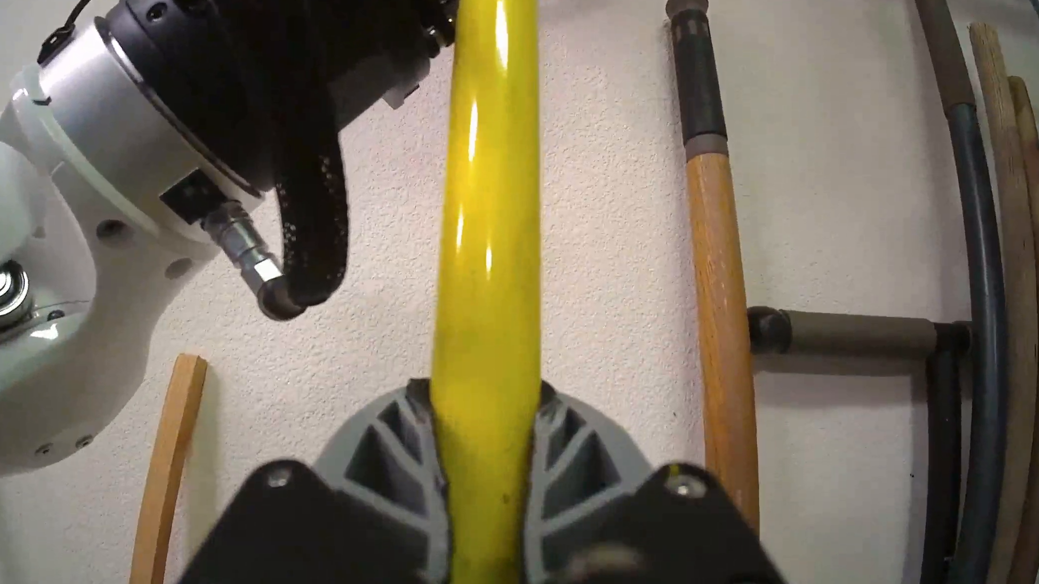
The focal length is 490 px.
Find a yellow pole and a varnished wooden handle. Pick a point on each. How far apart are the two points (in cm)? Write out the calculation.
Yellow pole: at (484, 383), depth ≈ 10.5 cm
Varnished wooden handle: at (715, 235), depth ≈ 35.3 cm
Difference in the image plane ≈ 17.9 cm
Depth difference = 35.3 - 10.5 = 24.8 cm
Distance = √(difference in the image plane² + depth difference²) = √(17.9² + 24.8²) = 30.6 cm
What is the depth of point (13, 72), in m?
0.491
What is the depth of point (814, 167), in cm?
42.2
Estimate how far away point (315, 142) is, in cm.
7.9
